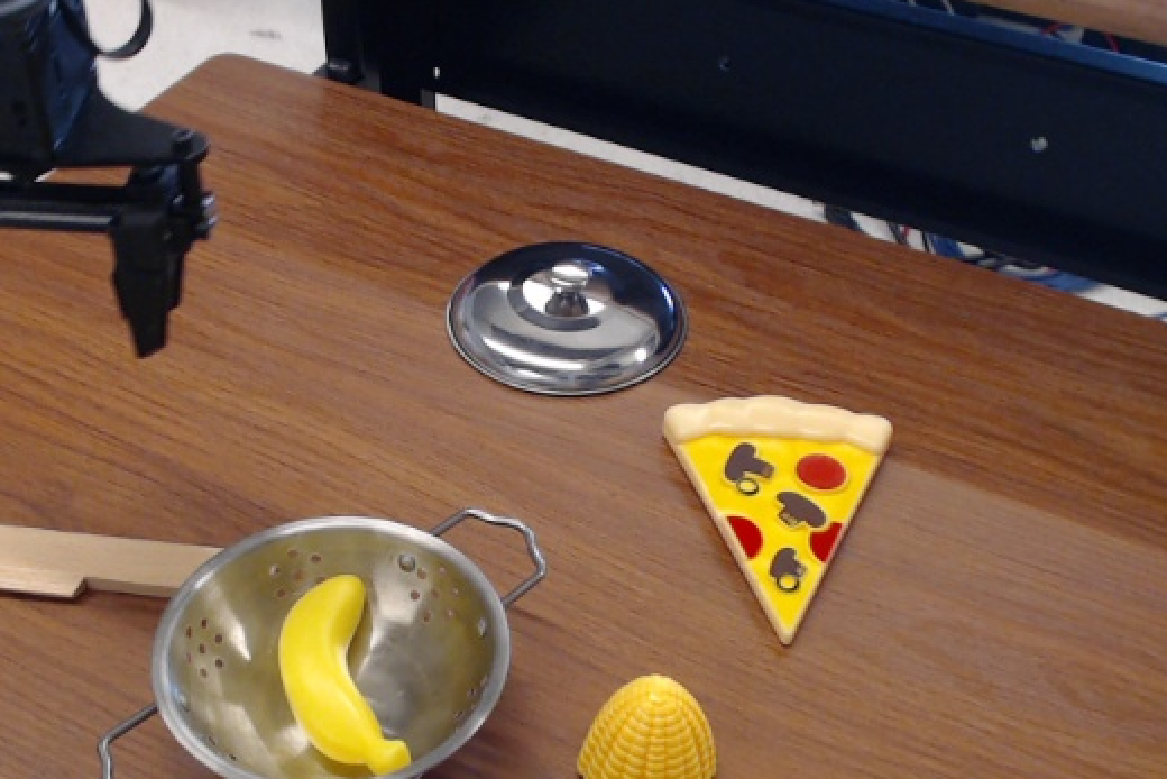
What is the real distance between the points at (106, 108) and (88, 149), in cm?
1.8
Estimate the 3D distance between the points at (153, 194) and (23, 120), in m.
0.038
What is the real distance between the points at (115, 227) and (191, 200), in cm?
2.2
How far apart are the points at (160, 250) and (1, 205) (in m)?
0.047
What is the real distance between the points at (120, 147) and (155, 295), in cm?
4.2
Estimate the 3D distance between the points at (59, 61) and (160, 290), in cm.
6.5
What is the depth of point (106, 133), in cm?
36.4
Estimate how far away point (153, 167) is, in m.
0.358
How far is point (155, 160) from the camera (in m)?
0.358
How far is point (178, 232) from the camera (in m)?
0.377
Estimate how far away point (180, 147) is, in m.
0.362
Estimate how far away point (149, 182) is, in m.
0.369
